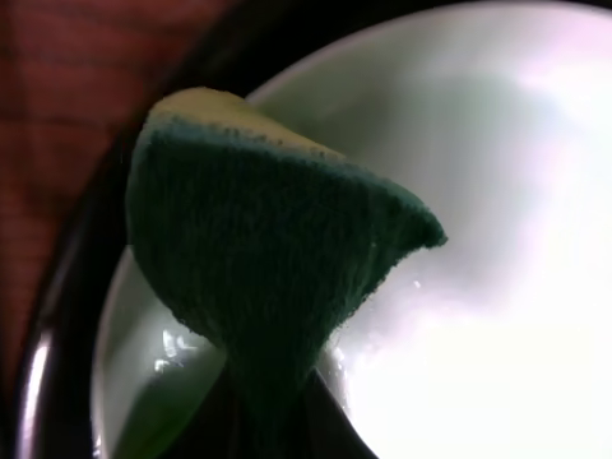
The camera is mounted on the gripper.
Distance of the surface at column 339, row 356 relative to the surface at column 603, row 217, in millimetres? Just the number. 85
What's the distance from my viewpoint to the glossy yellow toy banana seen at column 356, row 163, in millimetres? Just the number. can't see any glossy yellow toy banana
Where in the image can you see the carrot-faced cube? no carrot-faced cube in view
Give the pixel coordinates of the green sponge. column 265, row 242
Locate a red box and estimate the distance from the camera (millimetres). not in frame
